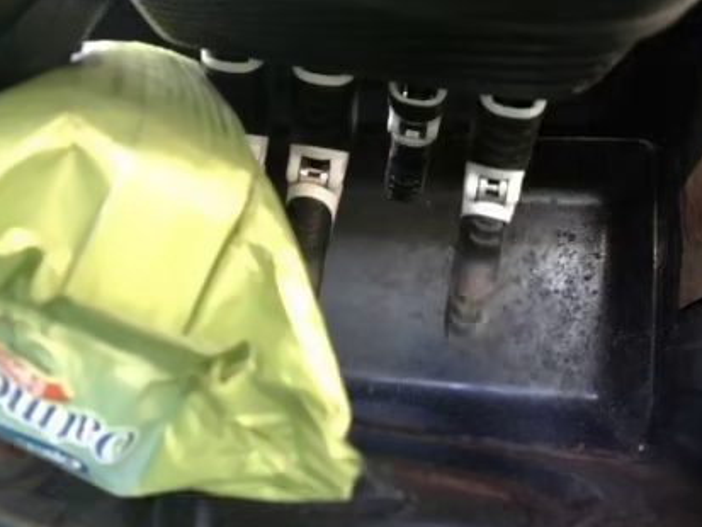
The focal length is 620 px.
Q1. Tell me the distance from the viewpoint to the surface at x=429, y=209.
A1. 15.3 inches from the camera.

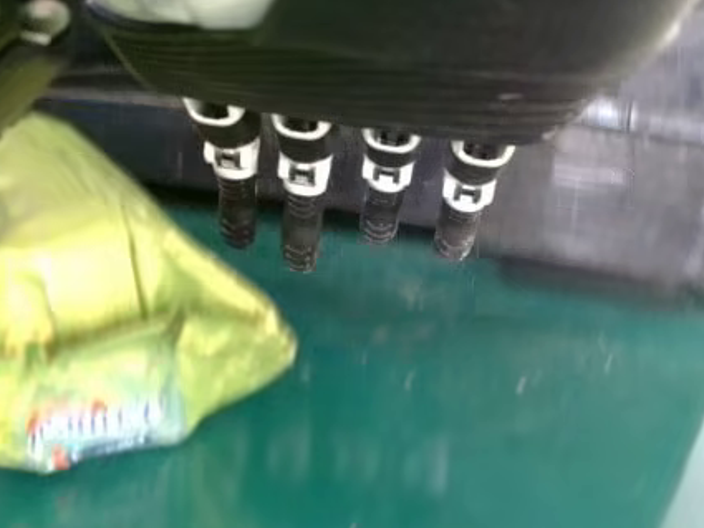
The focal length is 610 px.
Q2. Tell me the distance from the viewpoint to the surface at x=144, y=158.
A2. 9.9 inches from the camera.

